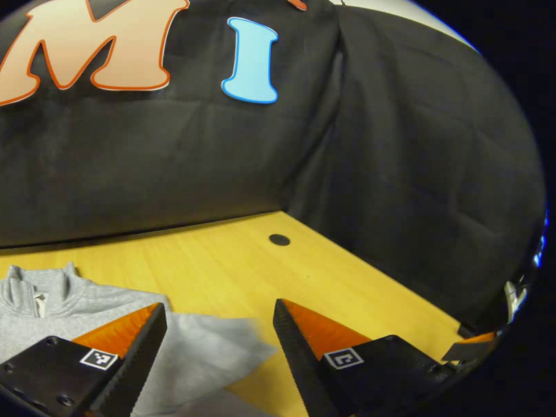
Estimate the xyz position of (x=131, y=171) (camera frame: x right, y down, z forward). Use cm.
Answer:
(-24.6, -7.6, 30.9)

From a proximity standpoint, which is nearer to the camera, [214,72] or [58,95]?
[58,95]

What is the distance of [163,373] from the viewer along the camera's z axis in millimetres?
141

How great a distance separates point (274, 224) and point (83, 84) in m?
0.56

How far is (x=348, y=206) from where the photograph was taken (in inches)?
26.57

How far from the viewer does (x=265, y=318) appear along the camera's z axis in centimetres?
28.5

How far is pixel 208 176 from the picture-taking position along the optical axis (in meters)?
0.43

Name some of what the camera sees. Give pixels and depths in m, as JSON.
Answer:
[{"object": "grey garment", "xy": [57, 312], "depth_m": 0.139}]

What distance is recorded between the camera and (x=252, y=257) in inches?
16.71

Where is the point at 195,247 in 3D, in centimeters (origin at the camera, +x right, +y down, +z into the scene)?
(-15.9, 8.9, 40.2)

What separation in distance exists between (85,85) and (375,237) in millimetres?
807

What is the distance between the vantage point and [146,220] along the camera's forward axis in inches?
14.45

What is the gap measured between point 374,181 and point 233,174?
1.341ft

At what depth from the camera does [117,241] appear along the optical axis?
0.34 meters

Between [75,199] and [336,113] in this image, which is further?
[336,113]

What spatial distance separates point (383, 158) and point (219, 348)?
2.103 feet

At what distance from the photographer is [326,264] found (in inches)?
18.41

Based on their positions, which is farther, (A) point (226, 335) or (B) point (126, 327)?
(A) point (226, 335)
